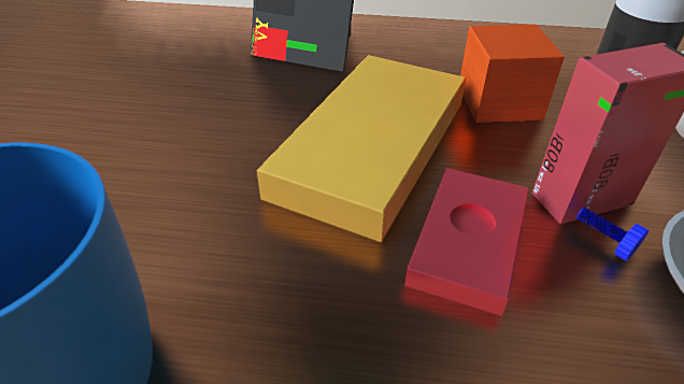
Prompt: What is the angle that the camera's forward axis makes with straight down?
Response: 48 degrees.

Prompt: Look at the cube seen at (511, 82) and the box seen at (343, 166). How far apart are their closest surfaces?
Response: 0.5 cm.

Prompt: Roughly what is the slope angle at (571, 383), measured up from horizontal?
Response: 0 degrees.

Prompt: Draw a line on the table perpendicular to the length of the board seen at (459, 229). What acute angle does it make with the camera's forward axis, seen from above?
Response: 68 degrees.

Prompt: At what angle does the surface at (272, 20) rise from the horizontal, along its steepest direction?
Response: 68 degrees.

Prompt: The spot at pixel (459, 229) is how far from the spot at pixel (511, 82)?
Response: 12.7 cm.

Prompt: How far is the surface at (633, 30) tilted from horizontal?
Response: 90 degrees.

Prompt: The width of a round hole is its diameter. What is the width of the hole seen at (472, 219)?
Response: 2.4 cm.

